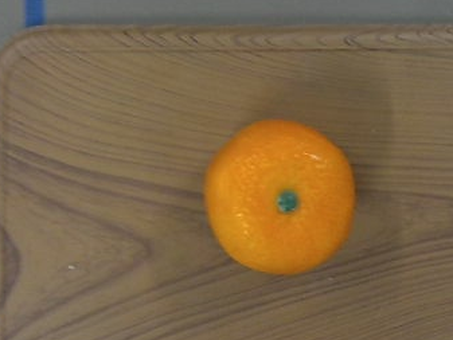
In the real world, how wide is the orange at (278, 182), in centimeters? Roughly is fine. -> Approximately 7 centimeters.
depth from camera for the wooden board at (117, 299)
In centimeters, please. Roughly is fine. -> Approximately 32 centimeters.
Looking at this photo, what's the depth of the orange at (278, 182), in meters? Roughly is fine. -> 0.27 meters, roughly.
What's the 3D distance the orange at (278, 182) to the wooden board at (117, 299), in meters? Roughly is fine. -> roughly 0.11 meters
